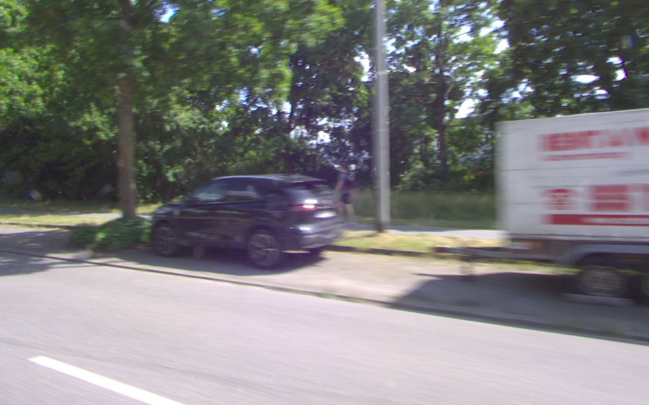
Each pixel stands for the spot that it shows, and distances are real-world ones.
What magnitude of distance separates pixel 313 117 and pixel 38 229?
21.5 m

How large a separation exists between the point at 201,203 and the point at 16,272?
352 centimetres

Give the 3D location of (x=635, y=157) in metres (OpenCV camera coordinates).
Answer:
(3.76, -0.52, 5.75)

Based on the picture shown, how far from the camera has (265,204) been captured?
28.0 feet

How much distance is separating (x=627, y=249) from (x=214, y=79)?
11736 millimetres

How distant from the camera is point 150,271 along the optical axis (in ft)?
28.8

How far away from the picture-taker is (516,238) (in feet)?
21.5

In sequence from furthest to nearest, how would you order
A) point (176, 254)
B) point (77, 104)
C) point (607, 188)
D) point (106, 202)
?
point (106, 202), point (77, 104), point (176, 254), point (607, 188)

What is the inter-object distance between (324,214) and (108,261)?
4536 millimetres

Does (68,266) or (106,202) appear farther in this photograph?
(106,202)

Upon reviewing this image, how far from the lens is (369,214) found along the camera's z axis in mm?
16166

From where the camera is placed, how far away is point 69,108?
72.8 feet

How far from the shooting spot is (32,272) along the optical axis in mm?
8803

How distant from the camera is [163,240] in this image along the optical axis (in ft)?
33.2

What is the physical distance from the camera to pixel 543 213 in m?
6.38

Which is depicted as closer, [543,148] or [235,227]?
[543,148]

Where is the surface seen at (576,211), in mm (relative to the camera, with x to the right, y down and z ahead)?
(3250, 112, 6165)

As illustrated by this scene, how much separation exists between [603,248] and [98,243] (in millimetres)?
10080

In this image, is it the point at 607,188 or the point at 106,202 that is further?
the point at 106,202

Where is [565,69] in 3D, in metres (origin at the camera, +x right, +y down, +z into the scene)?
(7.65, -4.07, 15.01)

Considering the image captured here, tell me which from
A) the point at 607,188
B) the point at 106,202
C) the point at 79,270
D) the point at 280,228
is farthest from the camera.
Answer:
the point at 106,202

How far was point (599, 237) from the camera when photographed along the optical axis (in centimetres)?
607

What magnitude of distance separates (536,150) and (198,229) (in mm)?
6237
